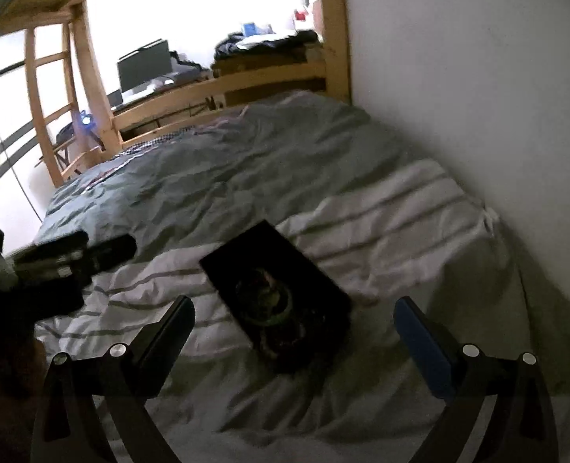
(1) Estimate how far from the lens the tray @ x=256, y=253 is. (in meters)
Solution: 0.361 m
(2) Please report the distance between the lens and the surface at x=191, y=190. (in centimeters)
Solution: 51.8 cm
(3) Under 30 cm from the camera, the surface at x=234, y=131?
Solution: No
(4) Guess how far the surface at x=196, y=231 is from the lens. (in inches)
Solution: 16.8 in
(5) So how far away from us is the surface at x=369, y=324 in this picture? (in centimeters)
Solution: 26.6 cm
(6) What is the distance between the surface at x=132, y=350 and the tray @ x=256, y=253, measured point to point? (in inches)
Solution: 11.6 in
